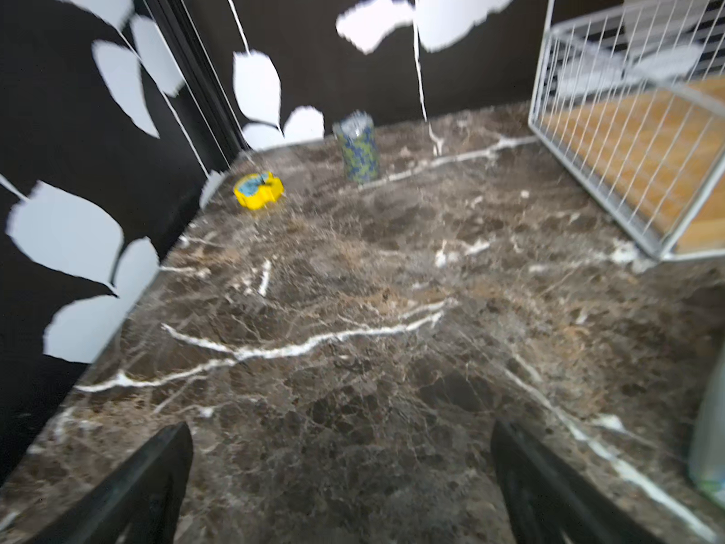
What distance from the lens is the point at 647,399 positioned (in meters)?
0.156

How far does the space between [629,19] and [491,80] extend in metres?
0.139

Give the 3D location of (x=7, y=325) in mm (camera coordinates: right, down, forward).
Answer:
(-275, 39, 219)

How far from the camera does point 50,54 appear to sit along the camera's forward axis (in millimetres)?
249

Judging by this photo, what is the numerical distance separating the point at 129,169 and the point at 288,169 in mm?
176

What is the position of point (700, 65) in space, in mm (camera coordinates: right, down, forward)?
(372, -213, 355)

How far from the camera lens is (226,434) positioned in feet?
0.591

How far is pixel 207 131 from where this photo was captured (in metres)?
0.437

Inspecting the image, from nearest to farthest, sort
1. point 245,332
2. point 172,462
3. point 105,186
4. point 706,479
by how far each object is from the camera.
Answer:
point 172,462
point 706,479
point 245,332
point 105,186

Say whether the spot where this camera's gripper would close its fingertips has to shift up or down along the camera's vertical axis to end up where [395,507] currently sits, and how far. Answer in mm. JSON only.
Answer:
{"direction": "down", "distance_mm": 54}

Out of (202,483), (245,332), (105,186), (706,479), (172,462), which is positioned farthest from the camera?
(105,186)

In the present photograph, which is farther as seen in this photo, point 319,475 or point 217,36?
point 217,36

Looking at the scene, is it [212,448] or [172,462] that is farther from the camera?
[212,448]

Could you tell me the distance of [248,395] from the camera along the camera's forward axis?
194mm

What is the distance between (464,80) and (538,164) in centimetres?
17.2

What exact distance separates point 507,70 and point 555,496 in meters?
0.436

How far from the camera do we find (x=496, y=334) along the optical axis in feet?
0.628

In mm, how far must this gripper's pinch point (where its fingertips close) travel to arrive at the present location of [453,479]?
83

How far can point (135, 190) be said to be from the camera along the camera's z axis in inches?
12.75

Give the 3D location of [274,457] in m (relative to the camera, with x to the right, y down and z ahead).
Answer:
(-0.049, 0.095, 0.167)

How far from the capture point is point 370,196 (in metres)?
0.313

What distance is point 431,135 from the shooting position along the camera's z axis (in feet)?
1.210

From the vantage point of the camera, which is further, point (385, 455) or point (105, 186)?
point (105, 186)

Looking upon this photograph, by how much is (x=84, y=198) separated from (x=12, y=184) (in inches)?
2.06

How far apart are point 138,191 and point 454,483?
389mm

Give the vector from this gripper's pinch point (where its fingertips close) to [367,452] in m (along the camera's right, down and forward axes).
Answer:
(0.008, 0.040, 0.065)

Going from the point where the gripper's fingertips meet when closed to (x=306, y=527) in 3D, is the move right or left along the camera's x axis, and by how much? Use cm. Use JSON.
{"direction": "left", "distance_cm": 2.1}
